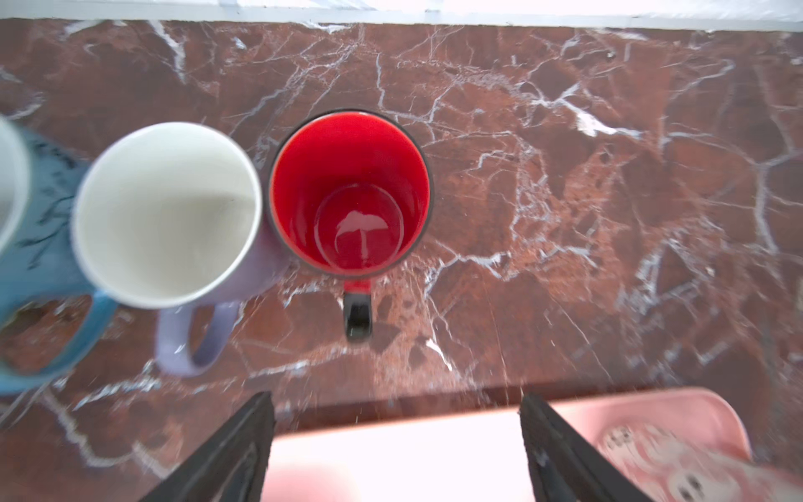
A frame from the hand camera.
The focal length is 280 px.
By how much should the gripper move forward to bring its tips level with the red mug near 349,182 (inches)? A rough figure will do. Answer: 6
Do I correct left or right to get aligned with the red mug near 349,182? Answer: left
